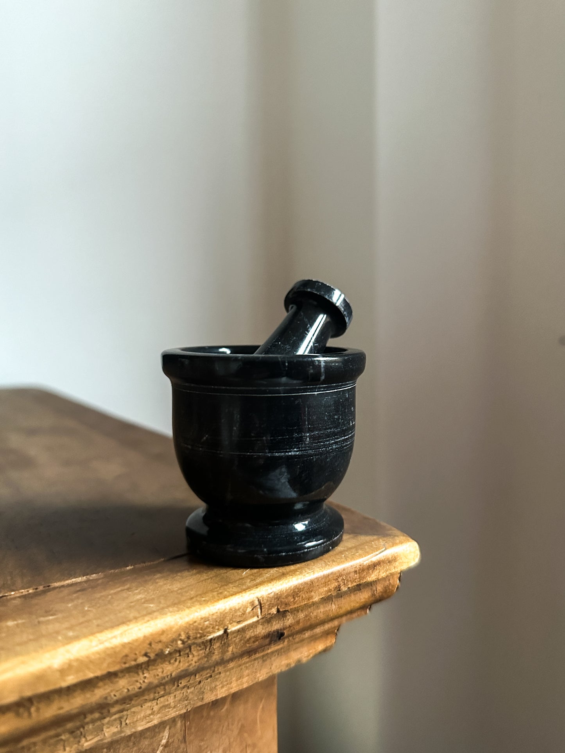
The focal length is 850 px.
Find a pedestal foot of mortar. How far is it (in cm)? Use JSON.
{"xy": [263, 534], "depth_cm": 39.3}
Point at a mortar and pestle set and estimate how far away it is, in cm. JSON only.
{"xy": [268, 433], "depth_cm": 38.0}
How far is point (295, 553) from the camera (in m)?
0.388
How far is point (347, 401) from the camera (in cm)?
40.3
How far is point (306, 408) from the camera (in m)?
0.384
